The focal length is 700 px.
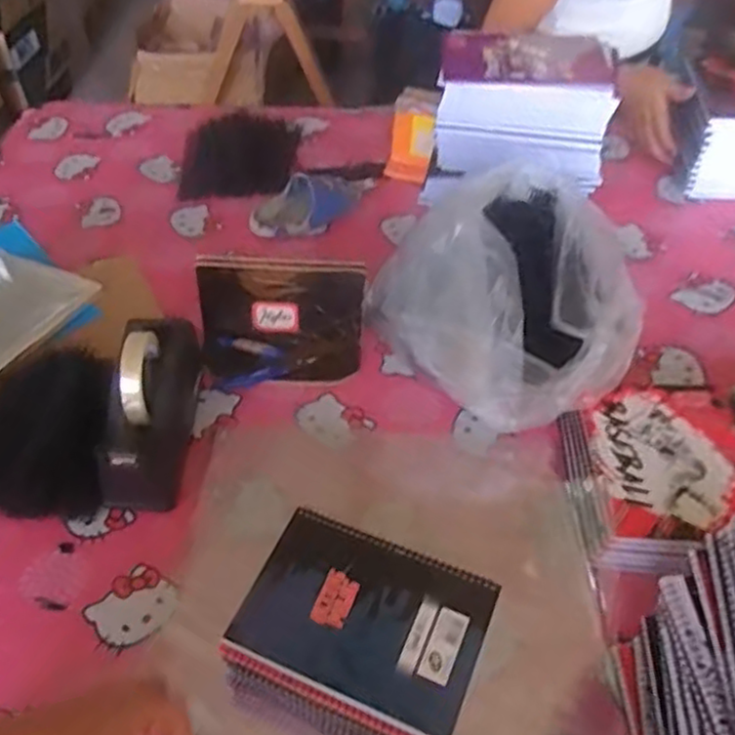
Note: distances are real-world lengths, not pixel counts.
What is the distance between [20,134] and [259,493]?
931 mm

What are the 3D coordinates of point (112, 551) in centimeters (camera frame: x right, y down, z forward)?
(-26.1, 18.8, 67.0)

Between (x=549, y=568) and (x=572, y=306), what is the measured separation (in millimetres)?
270

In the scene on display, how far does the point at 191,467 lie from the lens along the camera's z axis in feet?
2.469

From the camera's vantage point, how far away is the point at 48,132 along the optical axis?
127.2cm

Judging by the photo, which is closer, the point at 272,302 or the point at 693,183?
the point at 272,302

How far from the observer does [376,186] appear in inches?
47.17

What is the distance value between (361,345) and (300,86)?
1.931 meters

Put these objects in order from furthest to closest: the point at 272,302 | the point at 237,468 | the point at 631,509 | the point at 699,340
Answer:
the point at 699,340 > the point at 272,302 > the point at 237,468 > the point at 631,509

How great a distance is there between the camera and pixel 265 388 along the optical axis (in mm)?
833

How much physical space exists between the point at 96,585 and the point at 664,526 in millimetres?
547

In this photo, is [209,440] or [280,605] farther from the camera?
[209,440]

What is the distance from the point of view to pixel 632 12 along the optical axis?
1.319 meters

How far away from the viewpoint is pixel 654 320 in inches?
38.10

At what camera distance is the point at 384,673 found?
21.37 inches

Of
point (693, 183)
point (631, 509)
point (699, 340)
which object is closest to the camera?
point (631, 509)

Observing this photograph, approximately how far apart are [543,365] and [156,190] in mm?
703

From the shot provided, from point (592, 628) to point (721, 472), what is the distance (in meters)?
0.214

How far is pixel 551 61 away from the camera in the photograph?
0.956 m

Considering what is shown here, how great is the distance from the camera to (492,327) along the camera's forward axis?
0.763 metres

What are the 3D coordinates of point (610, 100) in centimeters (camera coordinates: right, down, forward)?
(27.9, -30.7, 90.1)

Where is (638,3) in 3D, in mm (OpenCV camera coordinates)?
(444, -598, 1310)
